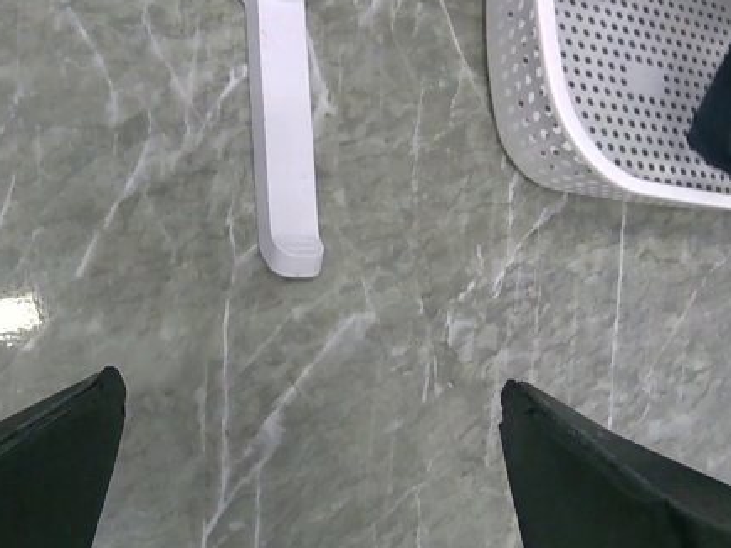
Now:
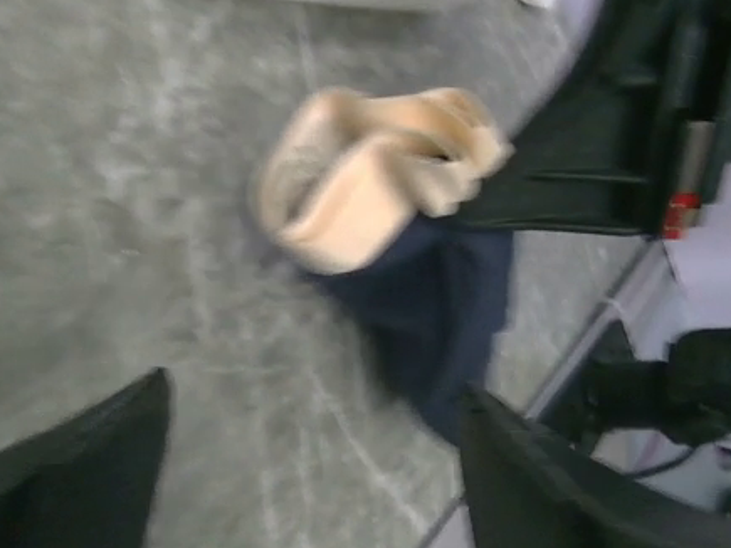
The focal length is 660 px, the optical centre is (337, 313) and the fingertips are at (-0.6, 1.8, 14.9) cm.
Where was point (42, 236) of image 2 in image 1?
[396, 362]
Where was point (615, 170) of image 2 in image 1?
out of view
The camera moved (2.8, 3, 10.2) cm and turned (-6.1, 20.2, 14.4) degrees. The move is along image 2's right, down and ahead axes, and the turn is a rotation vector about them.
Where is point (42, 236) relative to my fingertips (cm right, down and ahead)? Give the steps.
Match in image 1: (396, 362)
Lens distortion: small
With the camera's turn undone = (396, 362) rotated by (6.1, -20.2, -14.4) degrees = (163, 305)
Parallax in x = 163 - 42 = 121 px
Pixels from centre = 163 - 337 = -174 px
Depth = (focal length * move right - pixels from centre * move ahead) / parallax = (660 * 2.8 - (-174) * 10.2) / 121 = (1848 - (-1774.8)) / 121 = 3622.8 / 121 = 29.9 cm
Right of the camera = (x - centre x) * depth / focal length = (42 - 337) * 29.9 / 660 = -13.4 cm
Down from the camera = (y - centre y) * depth / focal length = (236 - 313) * 29.9 / 660 = -3.5 cm
Offset = (right, down, depth) - fingertips = (-13.4, -3.5, 29.9) - (-0.6, 1.8, 14.9) = (-12.8, -5.3, 15.0) cm
If I closed now, would that point be between the fingertips? no
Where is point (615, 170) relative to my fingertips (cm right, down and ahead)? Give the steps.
Match in image 1: out of view, so can't triangulate
Depth ~ 27.3 cm
Right of the camera = (x - centre x) * depth / focal length = (615 - 337) * 27.3 / 660 = 11.5 cm
Down from the camera = (y - centre y) * depth / focal length = (170 - 313) * 27.3 / 660 = -5.9 cm
Offset = (right, down, depth) - fingertips = (11.5, -5.9, 27.3) - (-0.6, 1.8, 14.9) = (12.1, -7.7, 12.4) cm
If I closed now, would that point be between the fingertips? no
